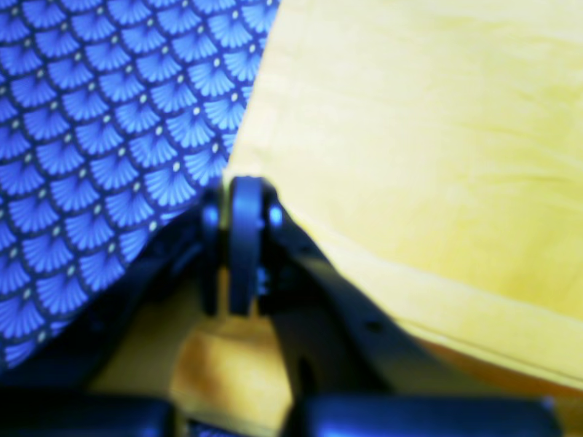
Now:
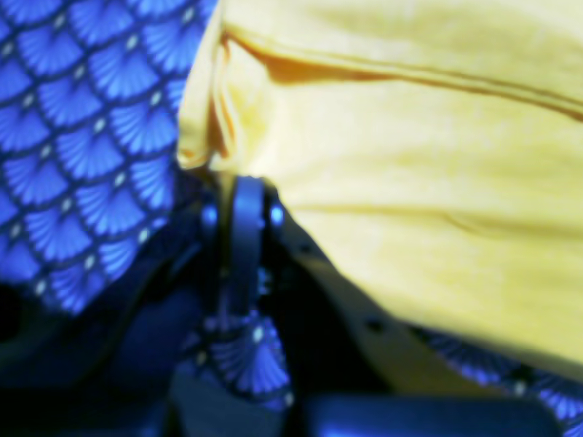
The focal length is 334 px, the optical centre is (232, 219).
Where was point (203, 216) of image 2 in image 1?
on the gripper
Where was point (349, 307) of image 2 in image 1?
on the gripper
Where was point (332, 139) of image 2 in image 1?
out of view
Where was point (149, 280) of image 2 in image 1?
on the gripper
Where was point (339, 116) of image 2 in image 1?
out of view
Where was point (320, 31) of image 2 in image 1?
out of view
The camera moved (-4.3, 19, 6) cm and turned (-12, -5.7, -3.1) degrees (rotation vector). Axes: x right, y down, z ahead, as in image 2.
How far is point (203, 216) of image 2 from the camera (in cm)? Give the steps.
In image 1: it moves with the camera, so can't triangulate
Depth by eye ≈ 9.7 cm
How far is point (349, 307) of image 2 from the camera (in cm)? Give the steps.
In image 1: it moves with the camera, so can't triangulate
Depth by eye ≈ 6.6 cm
